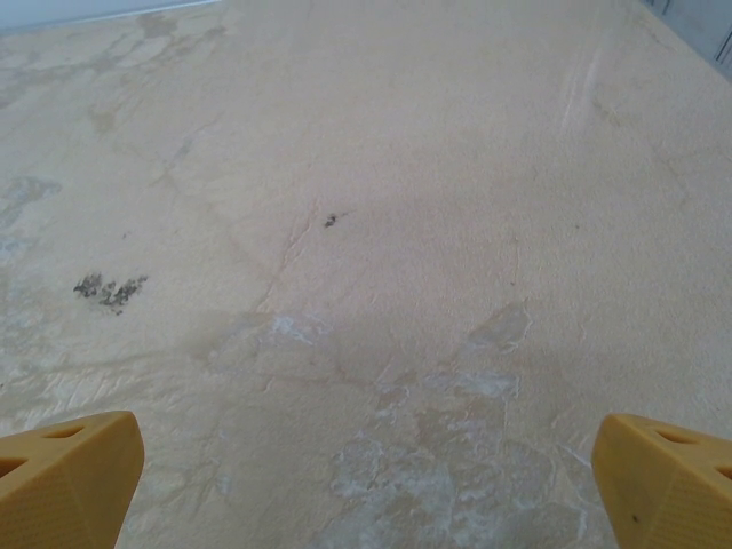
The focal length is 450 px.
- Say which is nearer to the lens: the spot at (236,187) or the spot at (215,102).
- the spot at (236,187)
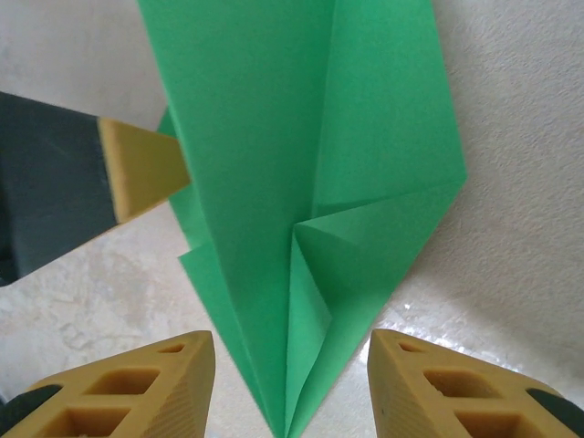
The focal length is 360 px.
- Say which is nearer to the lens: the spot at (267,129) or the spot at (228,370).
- the spot at (267,129)
